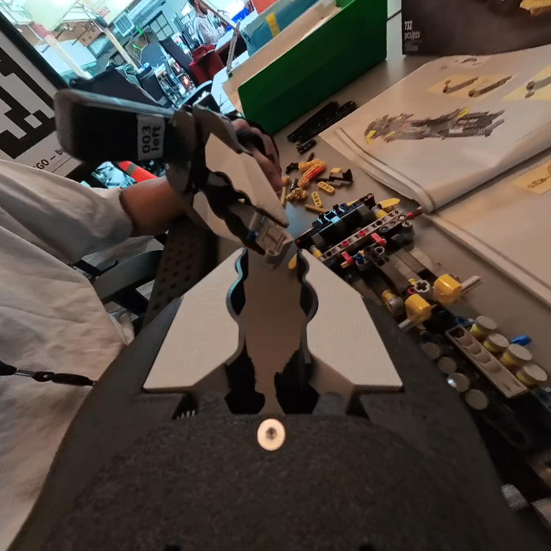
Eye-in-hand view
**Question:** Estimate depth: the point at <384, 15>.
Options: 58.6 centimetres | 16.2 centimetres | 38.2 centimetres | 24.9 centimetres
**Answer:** 38.2 centimetres

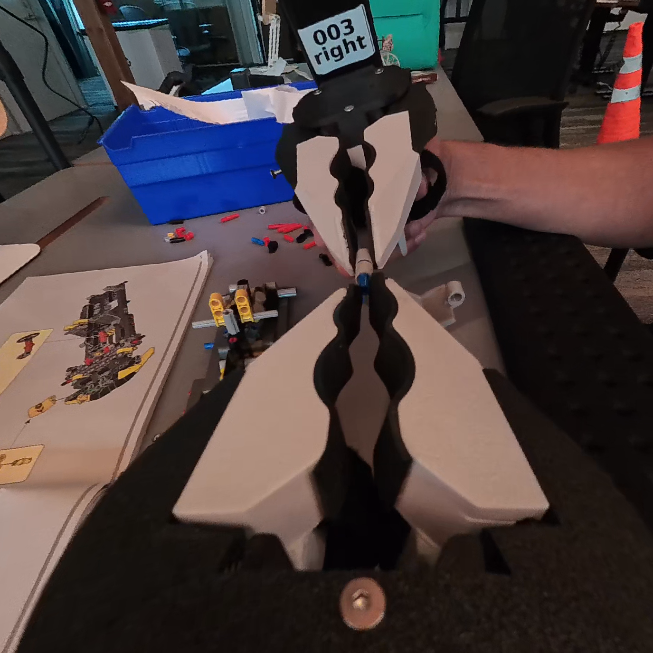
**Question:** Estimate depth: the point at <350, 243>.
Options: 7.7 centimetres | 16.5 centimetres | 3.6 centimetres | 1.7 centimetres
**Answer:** 16.5 centimetres

